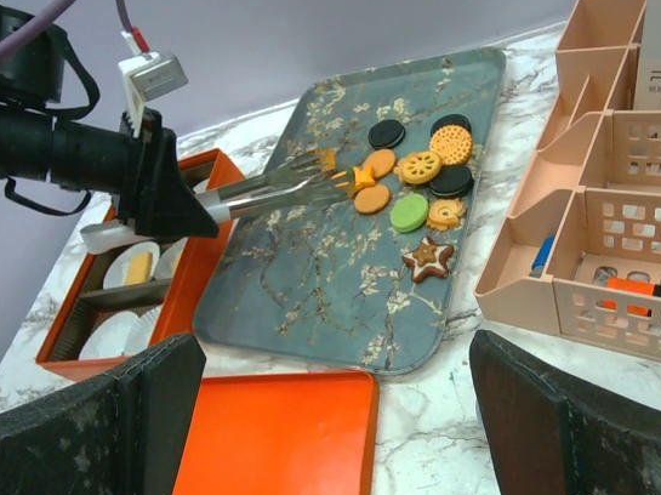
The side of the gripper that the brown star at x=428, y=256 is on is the right.
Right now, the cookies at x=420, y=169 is 15.8 in from the gripper tips.
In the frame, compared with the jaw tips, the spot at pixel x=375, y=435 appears lower.
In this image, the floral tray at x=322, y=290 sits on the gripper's left.
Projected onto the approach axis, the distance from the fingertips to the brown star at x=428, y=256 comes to 9.2 in.
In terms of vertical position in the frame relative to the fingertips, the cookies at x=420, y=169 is further up.
